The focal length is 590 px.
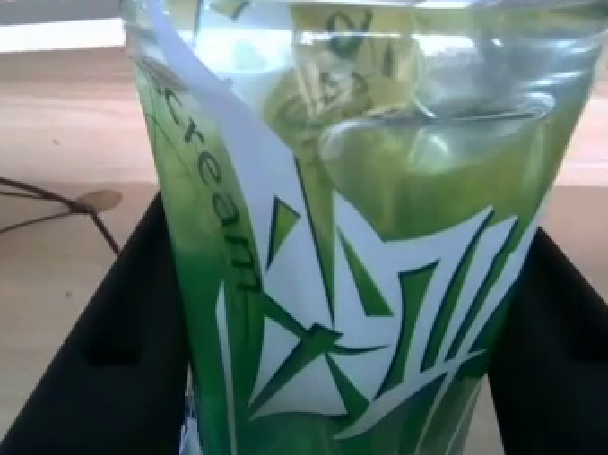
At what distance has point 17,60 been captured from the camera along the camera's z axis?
53.8 centimetres

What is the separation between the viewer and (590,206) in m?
0.460

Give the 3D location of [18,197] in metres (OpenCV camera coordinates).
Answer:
(-0.285, -0.030, 0.574)

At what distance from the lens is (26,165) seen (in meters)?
0.602

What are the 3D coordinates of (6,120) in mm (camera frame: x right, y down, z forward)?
(-302, -108, 581)

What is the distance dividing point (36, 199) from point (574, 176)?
493 millimetres

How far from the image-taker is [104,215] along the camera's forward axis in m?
0.531

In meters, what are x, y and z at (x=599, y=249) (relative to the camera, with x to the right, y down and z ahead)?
(0.207, 0.015, 0.415)

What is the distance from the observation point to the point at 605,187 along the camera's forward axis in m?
0.482

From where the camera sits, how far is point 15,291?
1.446ft

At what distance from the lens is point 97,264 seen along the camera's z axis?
1.523ft

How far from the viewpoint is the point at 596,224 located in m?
0.442

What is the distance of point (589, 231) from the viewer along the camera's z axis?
434 millimetres
